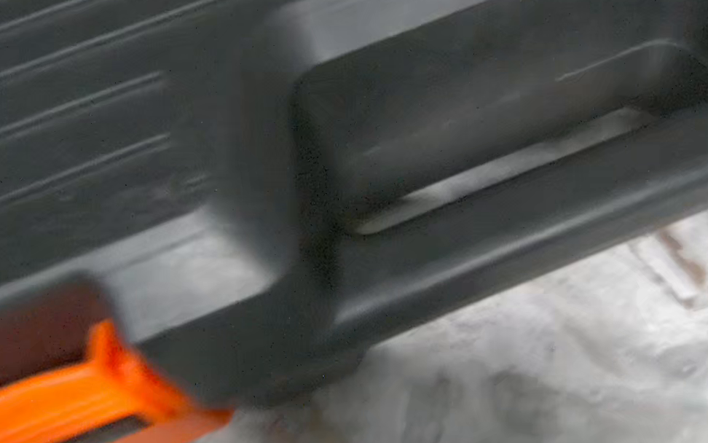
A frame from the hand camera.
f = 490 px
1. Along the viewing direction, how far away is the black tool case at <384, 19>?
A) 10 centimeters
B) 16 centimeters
A
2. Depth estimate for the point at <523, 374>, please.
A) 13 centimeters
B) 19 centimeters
A
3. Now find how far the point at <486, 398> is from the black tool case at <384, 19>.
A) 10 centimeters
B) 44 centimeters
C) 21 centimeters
A
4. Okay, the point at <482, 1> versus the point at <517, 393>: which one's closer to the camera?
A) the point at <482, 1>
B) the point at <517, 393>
A
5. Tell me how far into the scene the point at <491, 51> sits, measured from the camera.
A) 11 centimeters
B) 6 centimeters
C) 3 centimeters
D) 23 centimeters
A
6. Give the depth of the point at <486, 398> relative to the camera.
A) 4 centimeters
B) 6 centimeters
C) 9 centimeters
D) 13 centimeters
D
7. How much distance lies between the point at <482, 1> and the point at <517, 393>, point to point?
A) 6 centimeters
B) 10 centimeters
B
